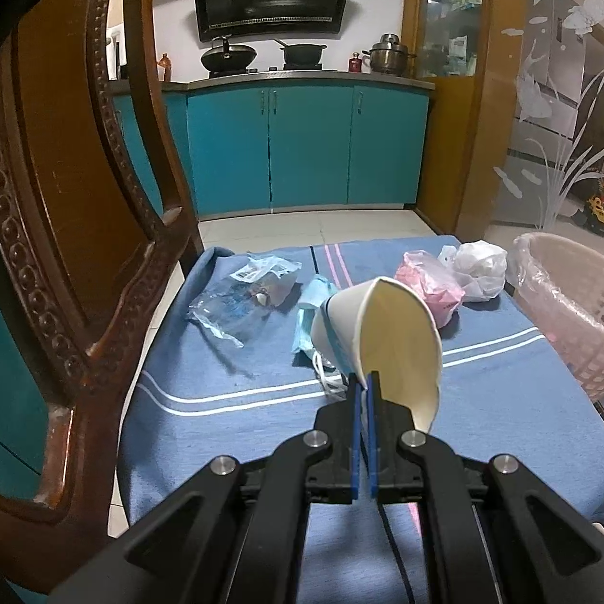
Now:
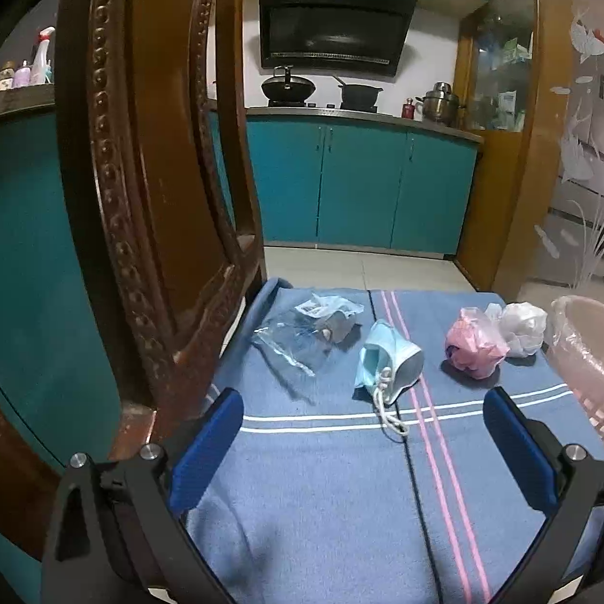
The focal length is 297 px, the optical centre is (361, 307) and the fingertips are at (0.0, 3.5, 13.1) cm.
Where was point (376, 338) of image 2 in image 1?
[309, 296]
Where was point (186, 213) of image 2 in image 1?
[91, 198]
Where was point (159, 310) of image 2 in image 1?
[65, 304]
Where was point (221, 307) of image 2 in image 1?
[142, 288]
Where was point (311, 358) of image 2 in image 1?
[248, 327]
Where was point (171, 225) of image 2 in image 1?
[72, 214]
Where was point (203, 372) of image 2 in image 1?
[126, 361]
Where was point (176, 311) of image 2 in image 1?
[85, 302]
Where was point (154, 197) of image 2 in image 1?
[48, 189]
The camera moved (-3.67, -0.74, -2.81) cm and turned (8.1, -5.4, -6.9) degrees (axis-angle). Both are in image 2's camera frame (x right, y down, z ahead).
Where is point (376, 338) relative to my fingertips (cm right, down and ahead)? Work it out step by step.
Match in image 1: (309, 296)
Lens distortion: small
Without the rotation = (309, 296) rotated by (-8.1, 5.4, 6.9) degrees = (336, 333)
Shift in x = 336 - 376 = -40 px
Pixels from centre = 336 - 361 = -25 px
Depth = (focal length * move right - pixels from centre * move ahead) / shift = (297 * (-3.67) - (-25) * (-2.81)) / (-40) = (-1089.99 - 70.25) / (-40) = -1160.24 / (-40) = 29.0 cm
Right of the camera = (x - centre x) * depth / focal length = (376 - 361) * 29.0 / 297 = 1.5 cm
Down from the camera = (y - centre y) * depth / focal length = (338 - 307) * 29.0 / 297 = 3.0 cm
From the fingertips = (right, down, depth) - fingertips = (1.5, 3.0, 29.0) - (0.0, 3.5, 13.1) = (1.5, -0.5, 15.9) cm
Would the fingertips close on that exact spot? no
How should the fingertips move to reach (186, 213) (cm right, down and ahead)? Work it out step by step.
Match in image 1: (91, 198)
Lens distortion: too large to triangulate
Estimated depth: about 18.7 cm
Right of the camera: about -13.2 cm
Down from the camera: about -7.1 cm
From the fingertips = (right, down, depth) - fingertips = (-13.2, -7.1, 18.7) - (0.0, 3.5, 13.1) = (-13.2, -10.6, 5.6) cm
Would the fingertips close on that exact spot? no
